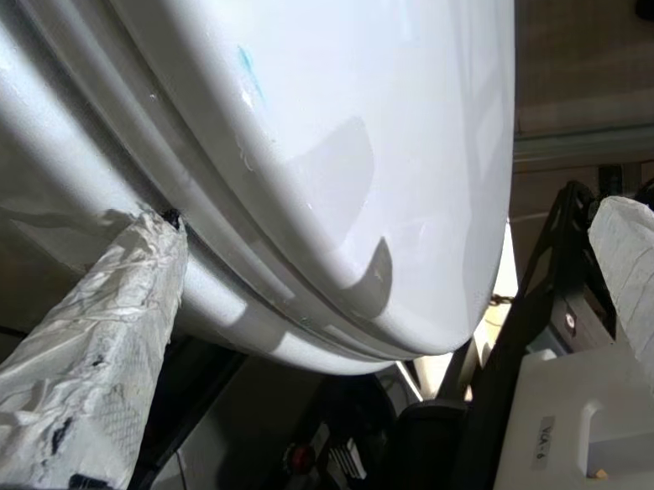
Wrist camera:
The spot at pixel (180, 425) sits 345 millimetres from the camera.
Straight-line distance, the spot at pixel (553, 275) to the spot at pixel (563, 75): 1224 millimetres.
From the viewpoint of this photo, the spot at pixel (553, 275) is 470 millimetres away.
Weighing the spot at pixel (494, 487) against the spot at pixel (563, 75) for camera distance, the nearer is the spot at pixel (494, 487).
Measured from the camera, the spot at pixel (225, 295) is 143 millimetres away.
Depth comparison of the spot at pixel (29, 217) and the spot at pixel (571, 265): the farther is the spot at pixel (571, 265).
